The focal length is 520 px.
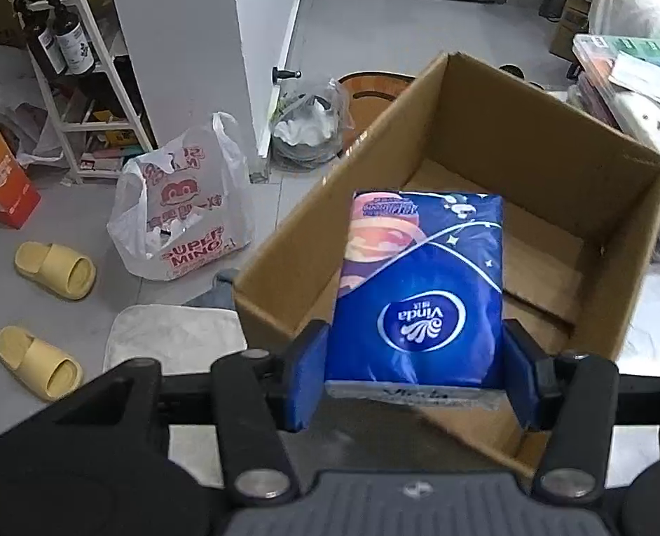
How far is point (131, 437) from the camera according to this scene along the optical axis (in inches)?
2.90

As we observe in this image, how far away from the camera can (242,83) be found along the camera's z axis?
1.015 metres

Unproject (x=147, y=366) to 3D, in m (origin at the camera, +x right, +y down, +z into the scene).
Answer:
(-0.037, 0.020, 0.099)

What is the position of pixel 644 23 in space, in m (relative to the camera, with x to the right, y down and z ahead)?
(0.721, -0.562, 0.948)

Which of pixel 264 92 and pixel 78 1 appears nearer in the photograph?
pixel 78 1

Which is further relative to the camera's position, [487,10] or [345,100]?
[487,10]

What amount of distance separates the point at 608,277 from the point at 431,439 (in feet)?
0.508

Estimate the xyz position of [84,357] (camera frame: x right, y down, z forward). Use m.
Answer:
(-0.540, 0.205, 1.040)

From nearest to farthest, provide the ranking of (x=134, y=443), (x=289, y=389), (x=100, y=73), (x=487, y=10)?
(x=134, y=443), (x=289, y=389), (x=100, y=73), (x=487, y=10)

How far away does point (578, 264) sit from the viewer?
31.7cm

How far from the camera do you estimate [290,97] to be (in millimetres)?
1197

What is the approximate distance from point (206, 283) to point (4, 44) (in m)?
0.893

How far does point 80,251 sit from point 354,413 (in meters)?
1.131

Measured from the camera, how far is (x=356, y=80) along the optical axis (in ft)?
4.819

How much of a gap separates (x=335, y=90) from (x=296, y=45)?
0.544m

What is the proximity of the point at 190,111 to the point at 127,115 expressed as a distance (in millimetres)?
150

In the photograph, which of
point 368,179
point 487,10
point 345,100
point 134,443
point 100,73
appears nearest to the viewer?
point 134,443

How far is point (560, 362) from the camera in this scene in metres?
0.103

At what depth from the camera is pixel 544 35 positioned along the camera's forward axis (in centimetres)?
159.4

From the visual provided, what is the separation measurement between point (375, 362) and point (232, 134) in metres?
0.875

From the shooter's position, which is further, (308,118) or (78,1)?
(308,118)

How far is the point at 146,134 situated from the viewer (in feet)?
3.766

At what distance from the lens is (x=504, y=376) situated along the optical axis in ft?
0.430
